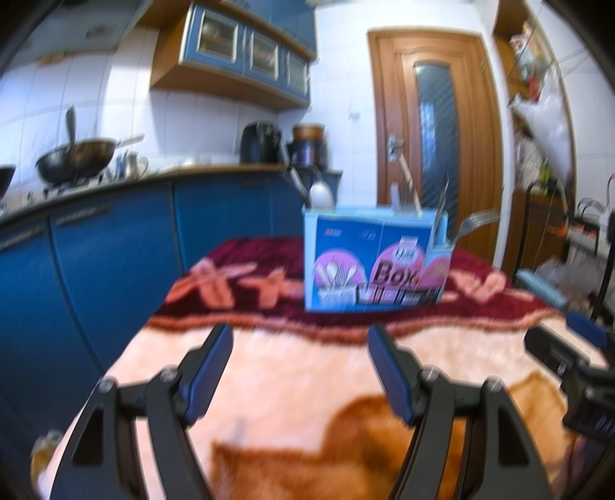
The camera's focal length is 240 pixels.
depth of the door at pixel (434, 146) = 47.4 inches.
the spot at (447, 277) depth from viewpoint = 13.4 inches.
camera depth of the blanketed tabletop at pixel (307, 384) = 6.6 inches.
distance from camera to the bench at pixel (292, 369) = 7.2 inches.
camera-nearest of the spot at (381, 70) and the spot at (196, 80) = The spot at (196, 80).
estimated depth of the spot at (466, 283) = 12.9 inches.
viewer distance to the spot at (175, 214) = 24.5 inches.
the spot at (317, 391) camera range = 6.3 inches.
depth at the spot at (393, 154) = 53.3 inches.
